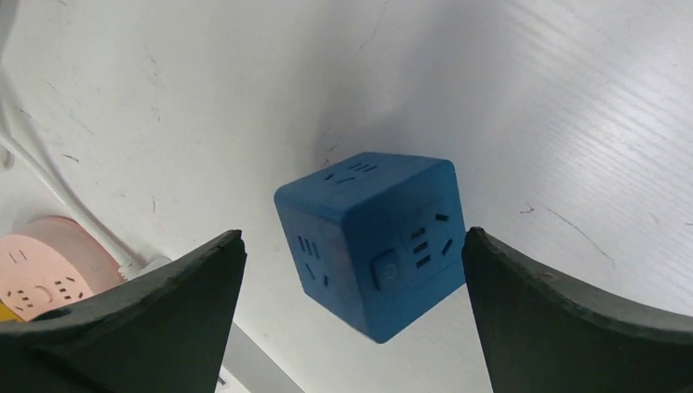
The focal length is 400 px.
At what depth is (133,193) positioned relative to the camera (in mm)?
281

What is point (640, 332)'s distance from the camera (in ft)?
0.185

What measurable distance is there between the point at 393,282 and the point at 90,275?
0.238 metres

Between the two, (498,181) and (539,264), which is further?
(498,181)

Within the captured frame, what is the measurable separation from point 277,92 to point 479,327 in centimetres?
16.0

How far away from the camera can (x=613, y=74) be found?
179 millimetres

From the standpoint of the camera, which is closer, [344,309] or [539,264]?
[539,264]

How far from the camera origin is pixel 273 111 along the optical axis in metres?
0.228

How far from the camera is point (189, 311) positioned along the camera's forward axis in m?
0.101

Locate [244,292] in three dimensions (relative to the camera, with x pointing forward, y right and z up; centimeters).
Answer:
(28.8, -7.3, -6.8)

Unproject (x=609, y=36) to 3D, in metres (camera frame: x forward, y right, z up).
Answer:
(0.174, 0.118, 0.072)

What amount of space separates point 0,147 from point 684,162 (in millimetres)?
423

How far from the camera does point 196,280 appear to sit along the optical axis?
105 mm

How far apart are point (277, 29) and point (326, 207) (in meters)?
0.115

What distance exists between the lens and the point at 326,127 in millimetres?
223

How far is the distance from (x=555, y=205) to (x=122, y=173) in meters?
0.274

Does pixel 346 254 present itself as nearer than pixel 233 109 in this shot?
Yes

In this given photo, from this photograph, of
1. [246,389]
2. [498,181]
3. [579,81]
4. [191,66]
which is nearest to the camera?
[579,81]

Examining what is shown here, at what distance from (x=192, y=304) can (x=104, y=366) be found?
1.36 inches

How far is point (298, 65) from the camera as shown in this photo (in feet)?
0.706

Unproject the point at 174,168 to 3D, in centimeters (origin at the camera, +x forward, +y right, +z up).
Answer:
(26.3, -11.2, 1.9)

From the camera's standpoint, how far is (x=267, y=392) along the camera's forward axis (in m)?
0.285

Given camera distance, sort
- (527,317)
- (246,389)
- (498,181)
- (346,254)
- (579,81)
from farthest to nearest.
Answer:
(246,389) → (498,181) → (579,81) → (346,254) → (527,317)
